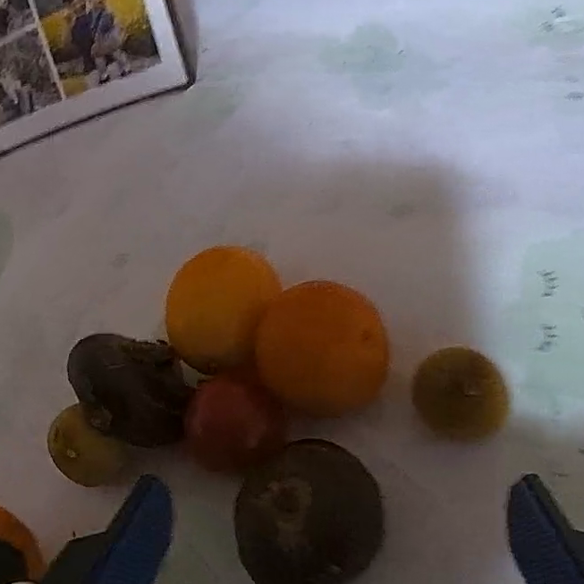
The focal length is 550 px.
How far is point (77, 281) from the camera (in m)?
0.218
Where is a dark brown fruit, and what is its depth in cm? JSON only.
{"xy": [308, 512], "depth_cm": 12.7}
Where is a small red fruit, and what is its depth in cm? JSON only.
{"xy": [233, 419], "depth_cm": 14.5}
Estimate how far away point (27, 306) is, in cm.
21.6
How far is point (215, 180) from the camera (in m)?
0.236
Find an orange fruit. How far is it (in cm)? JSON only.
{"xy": [323, 351], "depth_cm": 14.4}
